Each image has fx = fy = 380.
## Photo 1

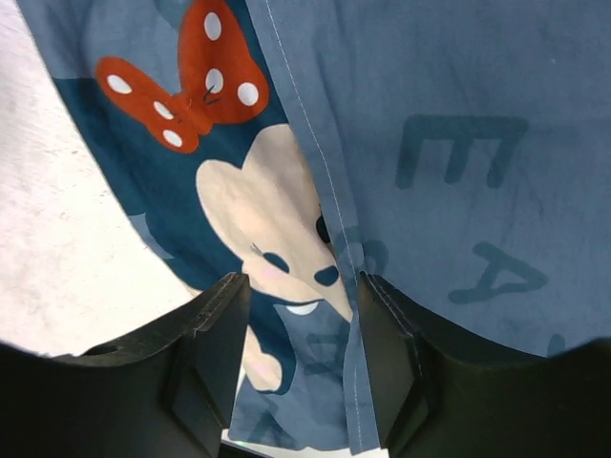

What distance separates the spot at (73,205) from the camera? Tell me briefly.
It's about 0.229 metres away.
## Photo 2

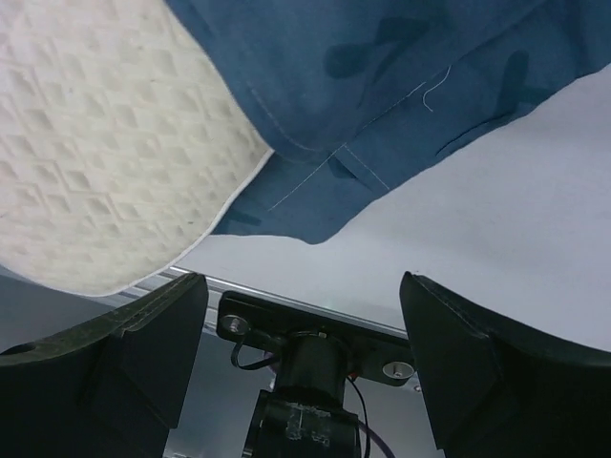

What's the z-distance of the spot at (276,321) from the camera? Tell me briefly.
0.345 metres.
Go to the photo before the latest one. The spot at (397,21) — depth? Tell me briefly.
Around 0.152 metres.
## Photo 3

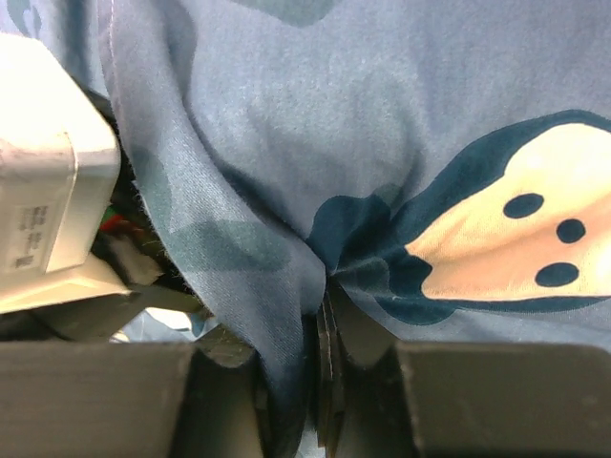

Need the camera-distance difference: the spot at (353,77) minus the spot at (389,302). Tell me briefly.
About -0.053 metres.
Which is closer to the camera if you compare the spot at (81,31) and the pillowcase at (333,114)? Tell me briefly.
Pretty sure it's the pillowcase at (333,114).
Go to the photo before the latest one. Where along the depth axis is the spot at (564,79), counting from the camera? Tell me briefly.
The spot at (564,79) sits about 0.179 metres away.
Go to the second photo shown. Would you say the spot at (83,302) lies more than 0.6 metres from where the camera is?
no
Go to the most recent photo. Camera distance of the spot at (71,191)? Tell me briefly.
Somewhere near 0.078 metres.
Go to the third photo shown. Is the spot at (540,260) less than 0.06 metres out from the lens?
no
